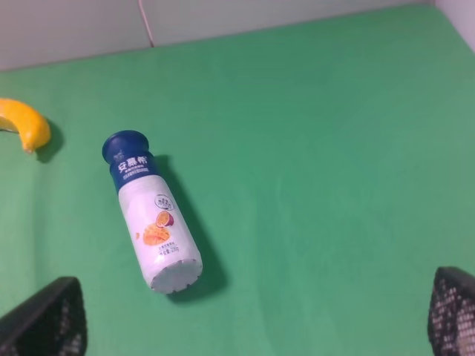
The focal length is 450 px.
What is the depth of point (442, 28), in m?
0.637
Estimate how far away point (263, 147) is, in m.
0.511
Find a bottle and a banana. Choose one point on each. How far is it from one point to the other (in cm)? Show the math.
Bottle: at (167, 252), depth ≈ 37.3 cm
Banana: at (18, 118), depth ≈ 52.6 cm
Difference across the image ≈ 23.6 cm
Depth difference = 52.6 − 37.3 = 15.3 cm
Distance = √(difference across the image² + depth difference²) = √(23.6² + 15.3²) = 28.1 cm
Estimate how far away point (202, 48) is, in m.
0.651
